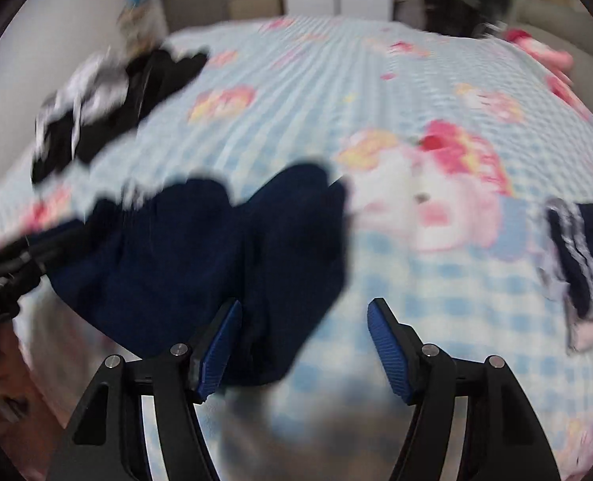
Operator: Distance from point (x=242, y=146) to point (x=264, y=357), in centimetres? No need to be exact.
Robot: The distance is about 19 centimetres.
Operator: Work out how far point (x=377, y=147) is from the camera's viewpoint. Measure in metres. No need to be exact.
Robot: Looks like 0.22 metres.
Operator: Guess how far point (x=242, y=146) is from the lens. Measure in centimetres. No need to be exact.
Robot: It's 22 centimetres away.
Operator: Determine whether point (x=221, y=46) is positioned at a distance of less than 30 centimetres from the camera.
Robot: No.
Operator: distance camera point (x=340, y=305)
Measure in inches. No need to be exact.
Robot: I'd say 5 inches.
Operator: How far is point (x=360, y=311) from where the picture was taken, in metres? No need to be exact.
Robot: Estimated at 0.12 metres.
